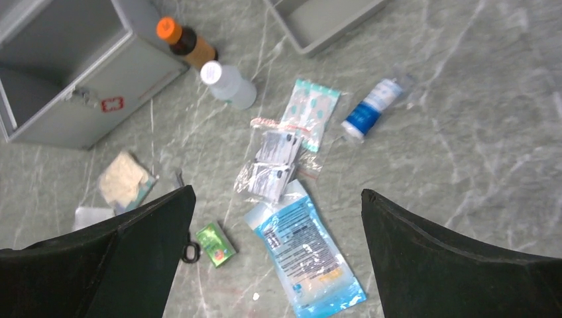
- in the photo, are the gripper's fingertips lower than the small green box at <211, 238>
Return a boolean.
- False.
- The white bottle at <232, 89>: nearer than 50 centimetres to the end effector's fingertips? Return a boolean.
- True
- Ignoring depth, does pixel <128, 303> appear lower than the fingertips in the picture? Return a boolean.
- True.
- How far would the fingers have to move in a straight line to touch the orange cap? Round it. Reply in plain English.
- It's 32 centimetres.
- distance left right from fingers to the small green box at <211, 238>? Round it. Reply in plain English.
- Should be 10 centimetres to the left.
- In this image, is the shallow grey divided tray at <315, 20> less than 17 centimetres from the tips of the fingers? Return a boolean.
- False
